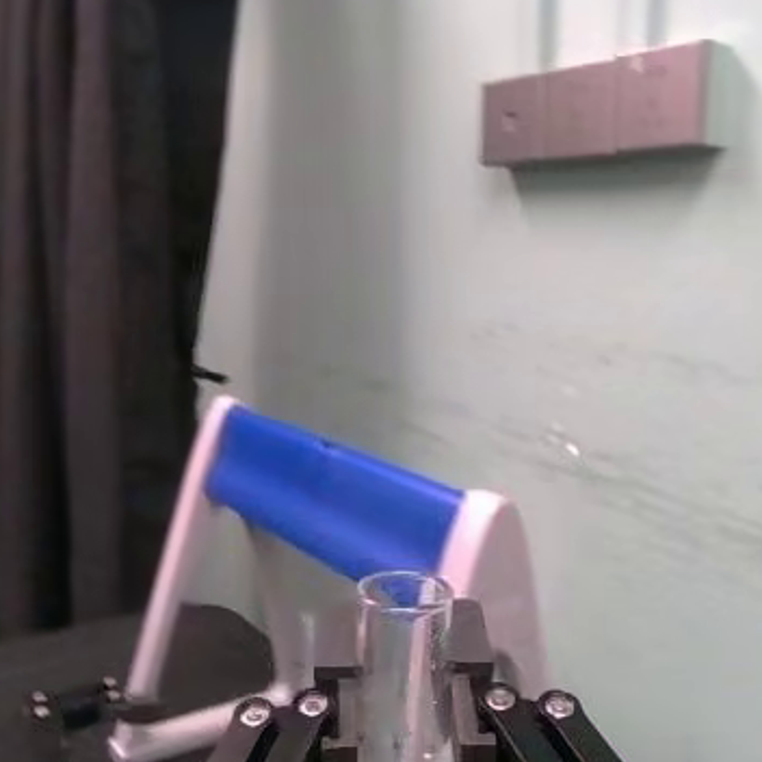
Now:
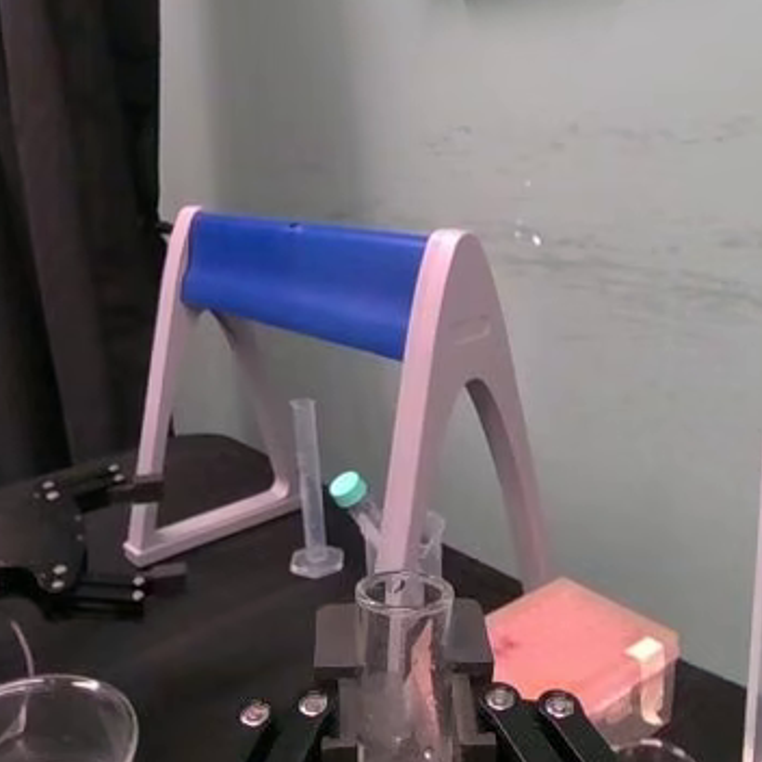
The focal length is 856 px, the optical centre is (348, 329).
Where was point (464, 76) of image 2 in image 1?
[514, 275]
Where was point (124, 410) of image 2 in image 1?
[133, 565]
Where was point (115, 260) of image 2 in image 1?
[146, 412]
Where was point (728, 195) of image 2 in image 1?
out of view
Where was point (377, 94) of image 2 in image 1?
[426, 276]
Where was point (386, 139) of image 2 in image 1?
[430, 321]
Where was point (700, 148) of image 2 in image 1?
[749, 388]
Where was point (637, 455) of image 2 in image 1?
[662, 694]
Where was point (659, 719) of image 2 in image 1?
out of view
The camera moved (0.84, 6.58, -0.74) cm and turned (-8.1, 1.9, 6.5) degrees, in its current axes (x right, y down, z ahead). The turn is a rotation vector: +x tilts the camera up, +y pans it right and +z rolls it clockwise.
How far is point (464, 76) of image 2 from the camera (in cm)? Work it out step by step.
Match in image 1: (514, 275)
Lens distortion: small
Corrected for the turn = (514, 275) rotated by (8.1, -1.9, -6.5) degrees = (474, 135)
Disparity in y = 135 - 76 = 59 px
Pixels from centre = 135 - 329 = -194 px
Depth = (focal length × move down - pixels from centre × move ahead) / disparity = (856 × 6.58 - (-194) × (-0.74)) / 59 = (5632.48 - 143.56) / 59 = 5488.92 / 59 = 93.0 cm
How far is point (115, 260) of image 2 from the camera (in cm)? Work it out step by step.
Match in image 1: (146, 412)
Lens distortion: small
Corrected for the turn = (146, 412) rotated by (8.1, -1.9, -6.5) degrees = (121, 315)
Disparity in y = 315 - 260 = 55 px
Pixels from centre = 315 - 329 = -14 px
Depth = (focal length × move down - pixels from centre × move ahead) / disparity = (856 × 6.58 - (-14) × (-0.74)) / 55 = (5632.48 - 10.36) / 55 = 5622.12 / 55 = 102.2 cm
